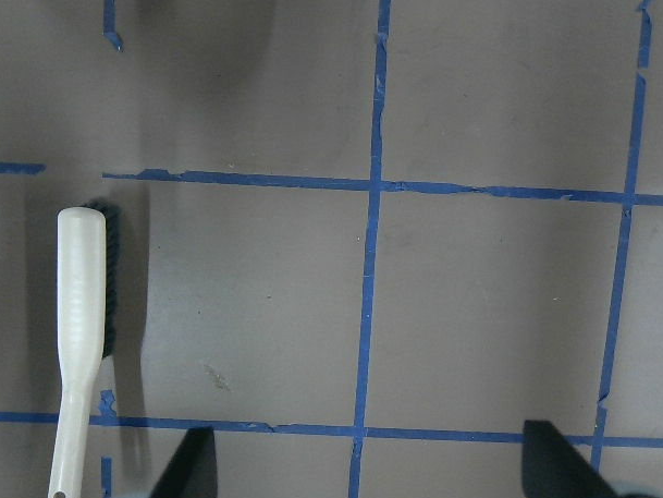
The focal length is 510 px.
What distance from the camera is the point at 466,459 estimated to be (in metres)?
0.503

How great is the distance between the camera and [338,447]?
498 millimetres

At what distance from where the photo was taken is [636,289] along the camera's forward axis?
486mm

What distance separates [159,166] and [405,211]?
23.0 cm

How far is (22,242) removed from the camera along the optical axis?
467 millimetres

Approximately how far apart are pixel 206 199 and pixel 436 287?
0.230 metres

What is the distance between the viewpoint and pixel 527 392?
0.496 metres

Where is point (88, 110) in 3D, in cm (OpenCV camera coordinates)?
(-21.9, -12.5, 45.5)

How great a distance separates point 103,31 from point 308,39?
0.181m

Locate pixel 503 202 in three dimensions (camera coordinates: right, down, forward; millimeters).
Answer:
(160, -44, 473)

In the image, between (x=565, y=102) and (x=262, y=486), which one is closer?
(x=565, y=102)

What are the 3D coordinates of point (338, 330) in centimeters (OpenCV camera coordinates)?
(0.6, 7.8, 48.4)

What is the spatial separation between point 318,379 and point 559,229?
0.269 metres

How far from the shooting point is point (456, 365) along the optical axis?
1.611ft

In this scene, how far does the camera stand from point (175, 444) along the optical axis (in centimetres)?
49.4

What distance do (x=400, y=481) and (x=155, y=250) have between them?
329mm

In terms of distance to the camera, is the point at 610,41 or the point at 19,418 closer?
the point at 610,41

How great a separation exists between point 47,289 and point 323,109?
0.308 meters

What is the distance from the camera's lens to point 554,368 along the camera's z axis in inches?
19.44

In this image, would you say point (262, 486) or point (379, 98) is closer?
point (379, 98)

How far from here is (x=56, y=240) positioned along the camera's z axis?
46.8cm
